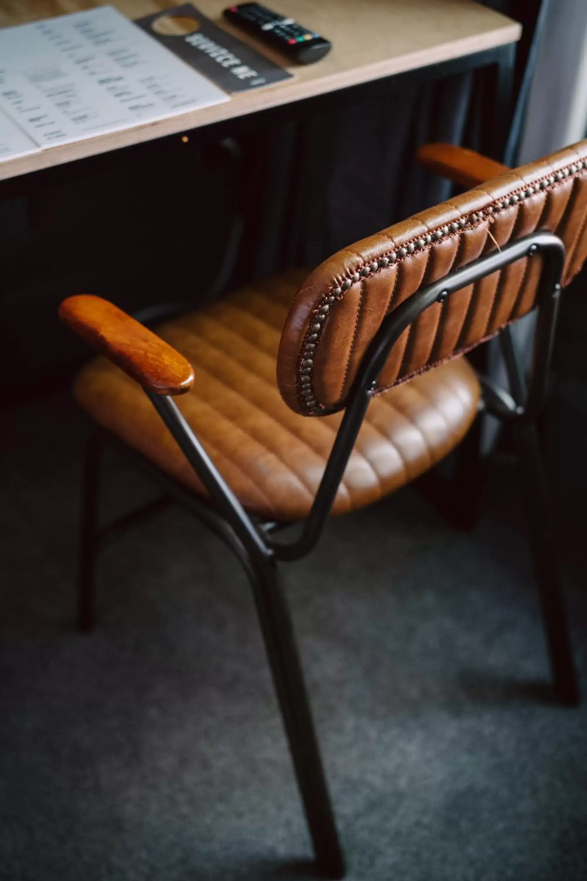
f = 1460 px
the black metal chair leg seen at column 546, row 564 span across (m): 0.03
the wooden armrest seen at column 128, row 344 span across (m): 0.05
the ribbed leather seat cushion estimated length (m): 0.45
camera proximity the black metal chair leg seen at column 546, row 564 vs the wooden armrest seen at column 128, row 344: wooden armrest
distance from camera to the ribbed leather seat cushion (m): 1.69
